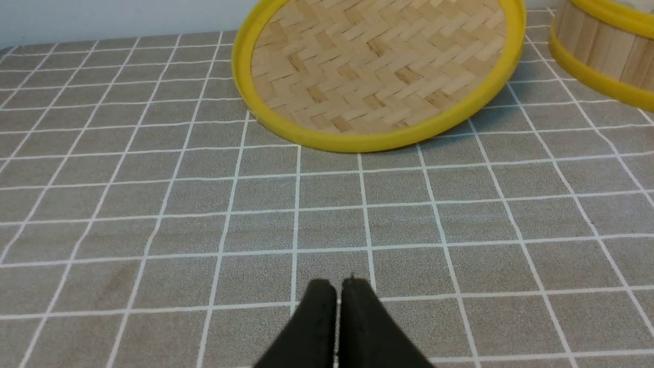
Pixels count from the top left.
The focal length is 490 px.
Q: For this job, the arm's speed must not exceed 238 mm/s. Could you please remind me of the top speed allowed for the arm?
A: 238 mm/s
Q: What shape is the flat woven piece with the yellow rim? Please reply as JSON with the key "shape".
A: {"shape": "round"}
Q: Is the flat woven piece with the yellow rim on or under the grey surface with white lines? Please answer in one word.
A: On
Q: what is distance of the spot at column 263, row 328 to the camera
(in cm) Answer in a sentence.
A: As far as I can tell, the spot at column 263, row 328 is 26.9 cm from the camera.
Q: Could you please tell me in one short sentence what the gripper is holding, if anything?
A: The gripper isn't holding anything.
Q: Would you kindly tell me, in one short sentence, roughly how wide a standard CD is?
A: A standard CD is 12 cm in diameter.
